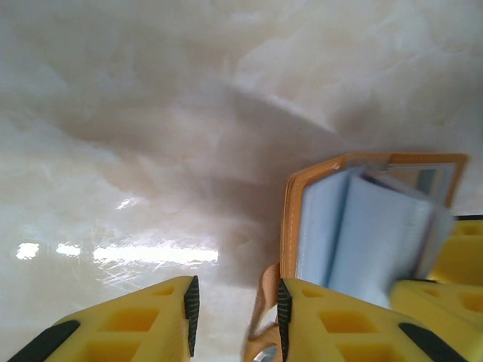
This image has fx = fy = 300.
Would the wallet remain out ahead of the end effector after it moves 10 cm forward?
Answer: no
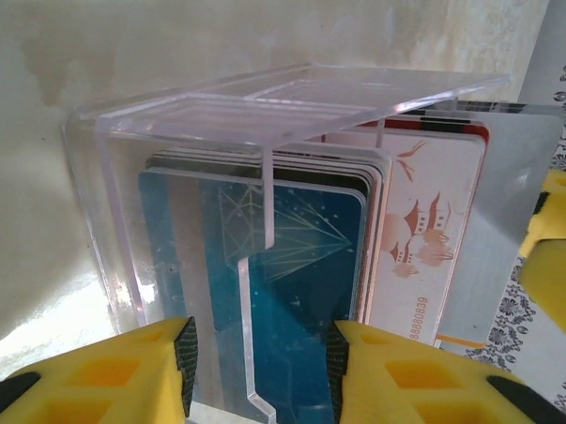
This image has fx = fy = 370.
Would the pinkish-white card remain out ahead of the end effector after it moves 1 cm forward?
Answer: yes
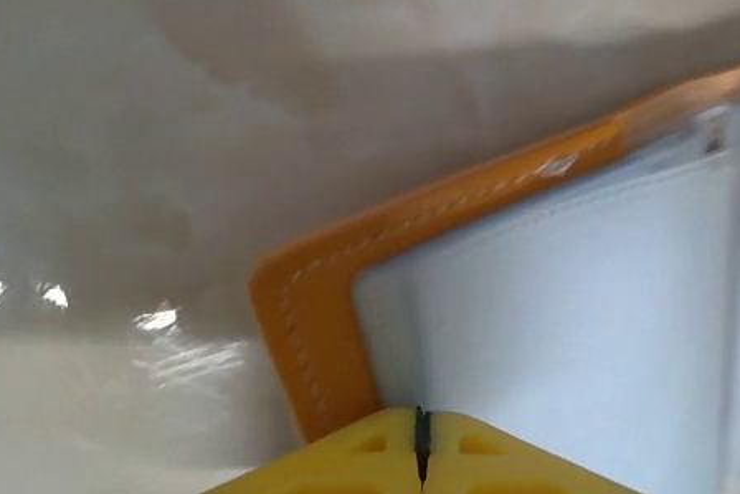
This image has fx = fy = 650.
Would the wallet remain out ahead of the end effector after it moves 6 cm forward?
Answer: no
